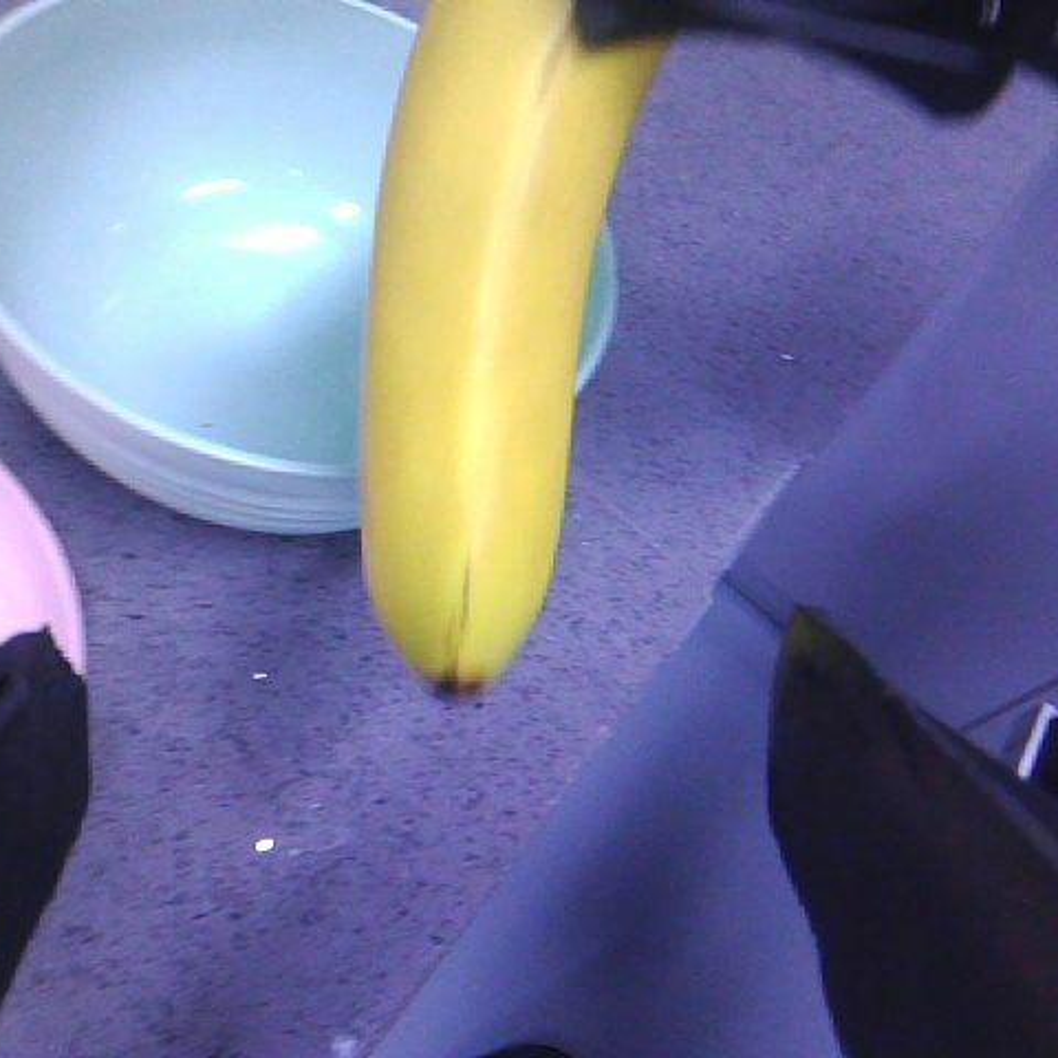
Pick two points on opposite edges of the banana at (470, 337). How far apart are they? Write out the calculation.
Real span ≈ 3.8 cm
Opposite edges: (371, 315), (575, 360)
Span in the image = √((575 - 371)² + (360 - 315)²) = 209 px
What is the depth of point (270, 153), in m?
0.399
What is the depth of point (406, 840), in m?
0.319
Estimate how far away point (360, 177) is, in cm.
40.1
